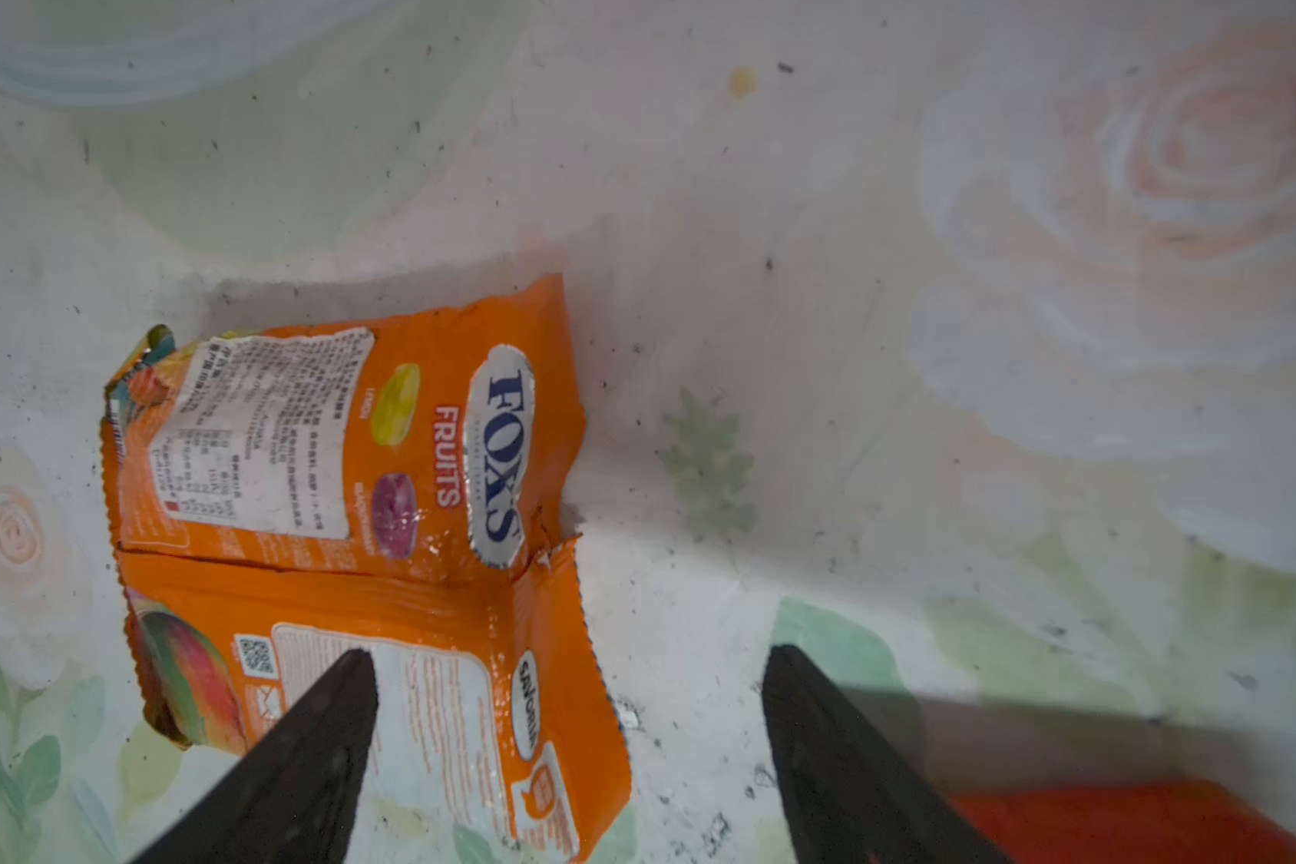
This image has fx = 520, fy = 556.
breadth of the orange packet at (369,446) = 2 inches.
the orange packet at (369,446) max extent = 5 inches.
